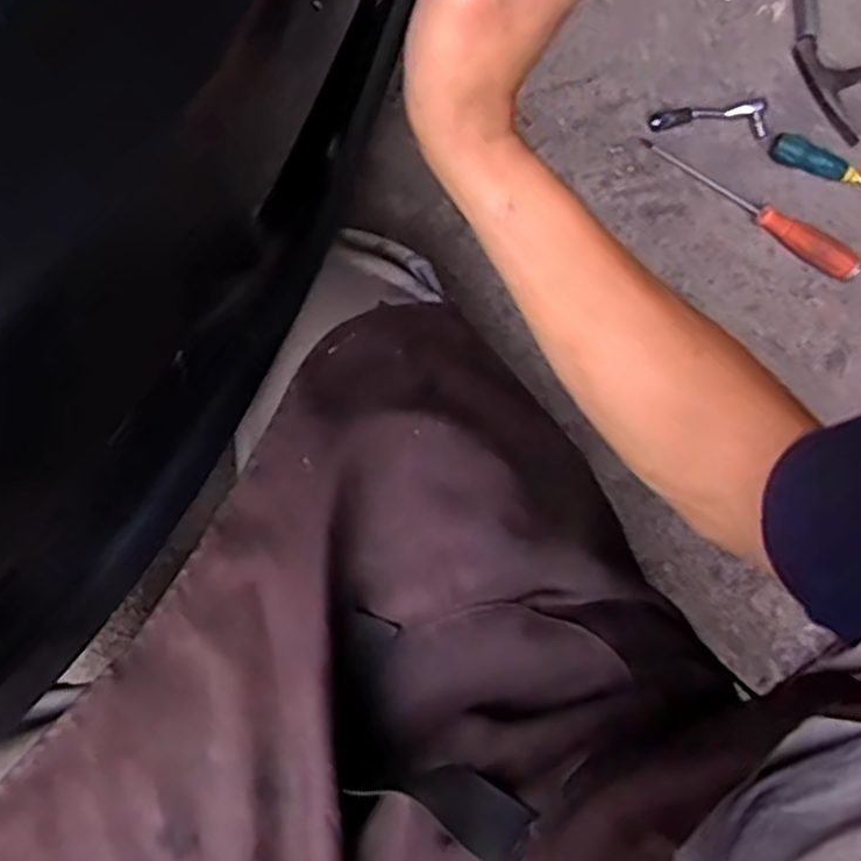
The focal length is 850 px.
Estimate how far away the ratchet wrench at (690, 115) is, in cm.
92.5
